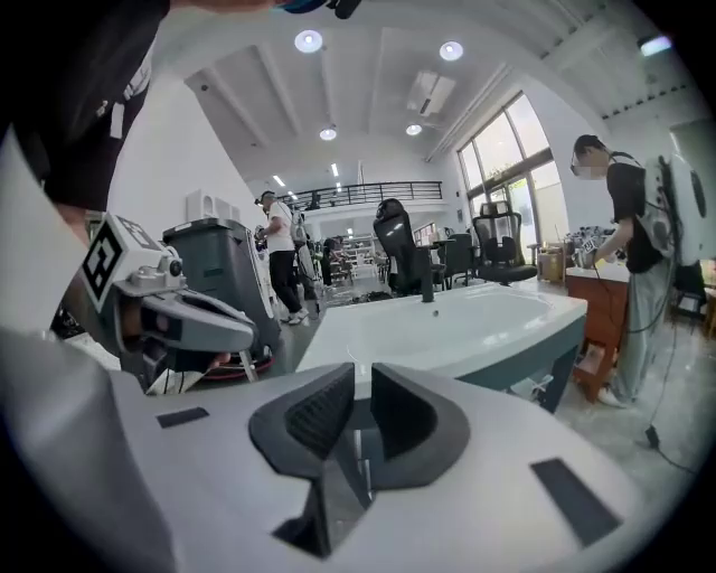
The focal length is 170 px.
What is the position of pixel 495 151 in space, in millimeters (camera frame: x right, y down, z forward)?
(3606, -3547, 3164)

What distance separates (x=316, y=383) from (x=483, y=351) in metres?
0.275

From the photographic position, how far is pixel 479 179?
13.413ft

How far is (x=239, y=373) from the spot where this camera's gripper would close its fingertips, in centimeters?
115.1

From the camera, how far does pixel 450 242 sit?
52.53 inches

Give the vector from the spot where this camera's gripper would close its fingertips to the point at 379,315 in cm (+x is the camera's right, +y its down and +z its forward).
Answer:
(6.0, 4.7, 39.7)

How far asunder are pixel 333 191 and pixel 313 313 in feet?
17.671

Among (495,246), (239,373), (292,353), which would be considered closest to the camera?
(239,373)

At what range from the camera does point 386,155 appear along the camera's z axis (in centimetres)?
560.3

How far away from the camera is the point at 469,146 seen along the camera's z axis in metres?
4.016

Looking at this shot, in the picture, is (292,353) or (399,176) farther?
(399,176)

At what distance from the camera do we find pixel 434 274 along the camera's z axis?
1.353 meters

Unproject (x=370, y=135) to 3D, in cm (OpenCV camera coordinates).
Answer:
(31.1, -536.1, 504.5)

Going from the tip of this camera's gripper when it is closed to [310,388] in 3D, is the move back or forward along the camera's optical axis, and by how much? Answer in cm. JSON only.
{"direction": "back", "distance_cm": 3.7}

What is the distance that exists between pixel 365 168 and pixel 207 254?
6.669m

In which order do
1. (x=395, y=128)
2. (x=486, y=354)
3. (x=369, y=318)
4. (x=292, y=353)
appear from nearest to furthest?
1. (x=486, y=354)
2. (x=369, y=318)
3. (x=292, y=353)
4. (x=395, y=128)

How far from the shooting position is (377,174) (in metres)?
5.942

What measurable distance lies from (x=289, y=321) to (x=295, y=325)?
0.528 feet

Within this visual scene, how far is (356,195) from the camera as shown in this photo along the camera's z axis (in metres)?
6.025

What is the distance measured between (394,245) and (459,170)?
5605 mm

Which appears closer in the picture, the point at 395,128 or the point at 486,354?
the point at 486,354

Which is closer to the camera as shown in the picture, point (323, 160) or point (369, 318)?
point (369, 318)

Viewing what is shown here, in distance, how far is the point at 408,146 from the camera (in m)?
5.413

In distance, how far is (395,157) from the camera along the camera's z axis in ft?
18.571

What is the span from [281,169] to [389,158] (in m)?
4.170

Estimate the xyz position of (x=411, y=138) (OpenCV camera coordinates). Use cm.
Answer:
(184.9, -545.6, 511.8)

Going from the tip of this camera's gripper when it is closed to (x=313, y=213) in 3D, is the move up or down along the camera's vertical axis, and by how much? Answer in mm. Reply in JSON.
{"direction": "up", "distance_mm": 2535}
